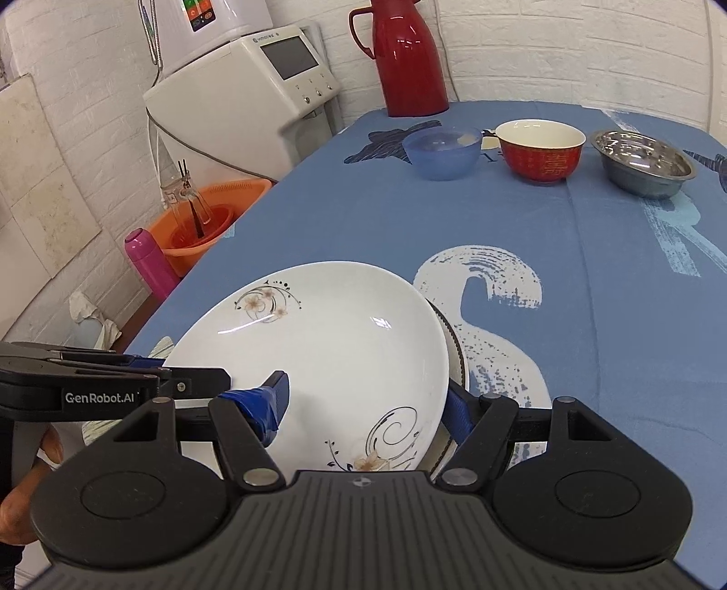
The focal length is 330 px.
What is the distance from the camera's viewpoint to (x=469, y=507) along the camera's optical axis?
4.8cm

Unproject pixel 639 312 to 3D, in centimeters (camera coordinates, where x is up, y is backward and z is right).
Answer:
(-1.2, -19.0, 20.5)

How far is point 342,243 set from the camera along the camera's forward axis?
338 mm

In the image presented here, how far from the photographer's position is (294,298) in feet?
0.636

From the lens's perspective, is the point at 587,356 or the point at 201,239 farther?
the point at 201,239

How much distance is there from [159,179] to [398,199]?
0.841m

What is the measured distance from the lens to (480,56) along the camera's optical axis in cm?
58.1

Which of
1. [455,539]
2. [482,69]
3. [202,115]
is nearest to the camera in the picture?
[455,539]

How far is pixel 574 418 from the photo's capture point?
76mm

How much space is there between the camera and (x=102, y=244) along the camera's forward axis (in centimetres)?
71.2

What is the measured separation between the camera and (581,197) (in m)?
0.303

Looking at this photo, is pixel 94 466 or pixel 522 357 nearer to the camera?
pixel 94 466

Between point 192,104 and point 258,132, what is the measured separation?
20.0cm

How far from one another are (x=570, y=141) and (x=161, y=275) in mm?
713

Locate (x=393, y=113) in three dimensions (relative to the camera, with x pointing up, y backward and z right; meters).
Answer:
(0.393, -0.656, 0.065)

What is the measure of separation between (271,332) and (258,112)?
2.025 feet

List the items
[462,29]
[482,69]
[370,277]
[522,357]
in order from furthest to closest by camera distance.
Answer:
[482,69] → [462,29] → [522,357] → [370,277]

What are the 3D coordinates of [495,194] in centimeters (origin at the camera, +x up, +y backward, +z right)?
(11.1, -34.0, 14.4)

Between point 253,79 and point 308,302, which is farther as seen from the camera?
point 253,79

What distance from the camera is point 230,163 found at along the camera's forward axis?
29.53 inches

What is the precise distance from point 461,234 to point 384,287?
170mm

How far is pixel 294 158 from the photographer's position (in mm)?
716

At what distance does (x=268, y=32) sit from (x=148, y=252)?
52.5 cm
